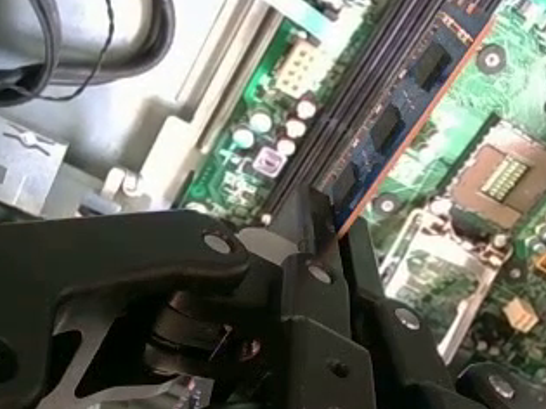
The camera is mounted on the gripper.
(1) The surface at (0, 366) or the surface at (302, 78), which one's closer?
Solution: the surface at (0, 366)
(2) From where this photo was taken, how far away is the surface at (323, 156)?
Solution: about 0.29 meters
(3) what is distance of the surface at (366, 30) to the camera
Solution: about 0.27 meters
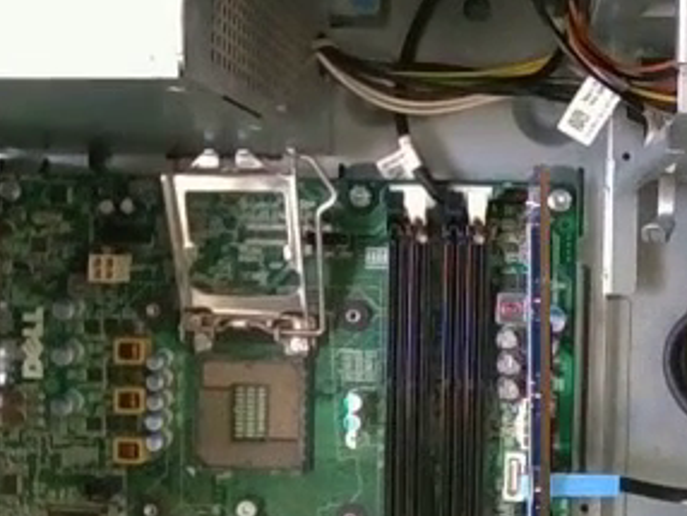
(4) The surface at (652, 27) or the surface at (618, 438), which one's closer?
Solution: the surface at (652, 27)
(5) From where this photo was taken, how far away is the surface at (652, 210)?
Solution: about 0.34 meters
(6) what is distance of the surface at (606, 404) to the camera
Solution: about 0.34 meters
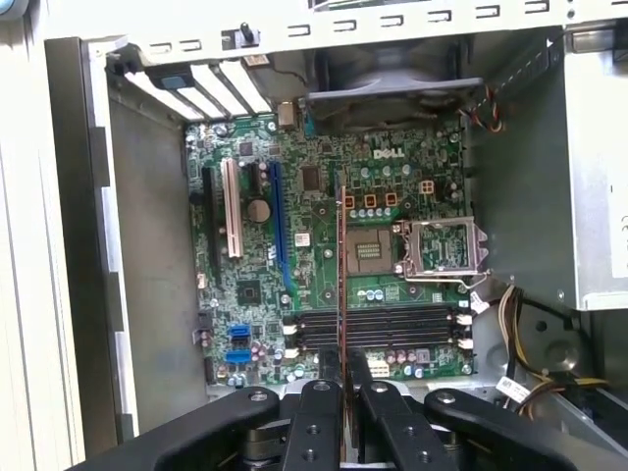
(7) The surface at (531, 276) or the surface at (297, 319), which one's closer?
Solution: the surface at (531, 276)
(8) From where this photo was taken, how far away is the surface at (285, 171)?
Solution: about 0.35 meters
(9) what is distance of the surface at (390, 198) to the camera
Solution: about 0.34 meters
